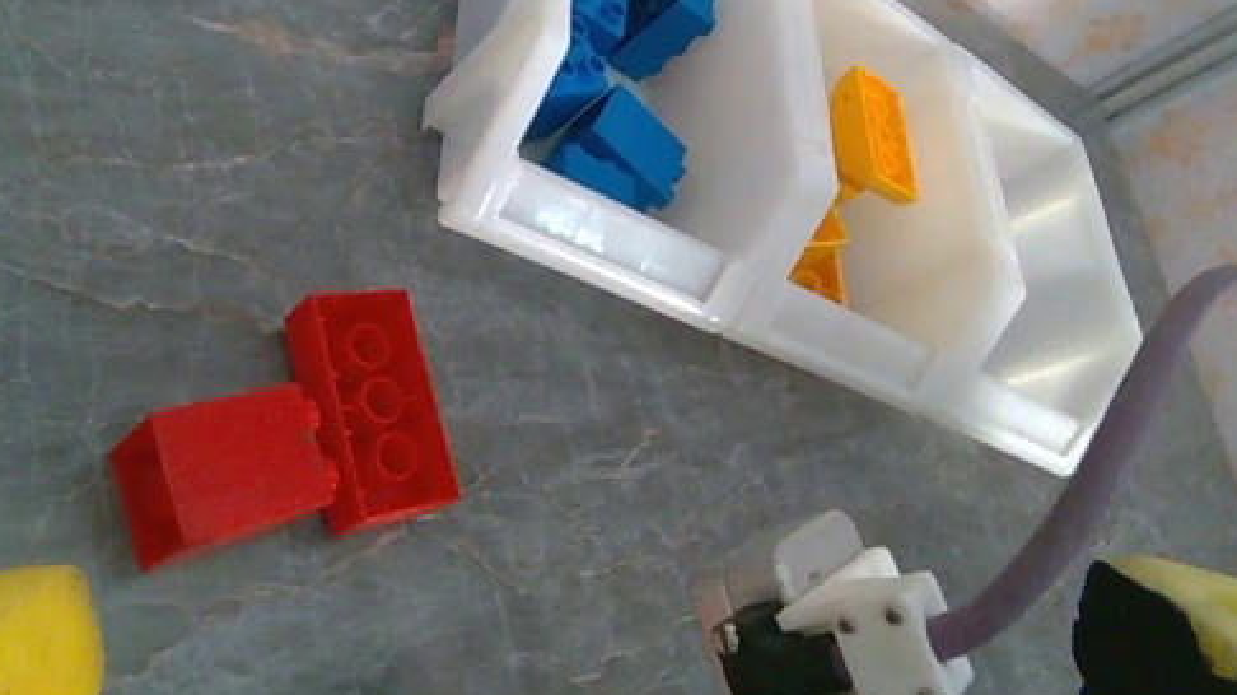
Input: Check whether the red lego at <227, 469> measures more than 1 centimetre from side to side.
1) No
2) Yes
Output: 2) Yes
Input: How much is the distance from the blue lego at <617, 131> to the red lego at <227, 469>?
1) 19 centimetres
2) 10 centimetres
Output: 1) 19 centimetres
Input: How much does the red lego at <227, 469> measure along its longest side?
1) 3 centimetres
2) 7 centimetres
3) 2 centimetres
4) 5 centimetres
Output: 4) 5 centimetres
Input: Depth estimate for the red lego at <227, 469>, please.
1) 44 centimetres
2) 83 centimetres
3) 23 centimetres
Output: 3) 23 centimetres
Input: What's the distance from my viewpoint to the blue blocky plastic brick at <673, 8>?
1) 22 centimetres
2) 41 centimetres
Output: 2) 41 centimetres
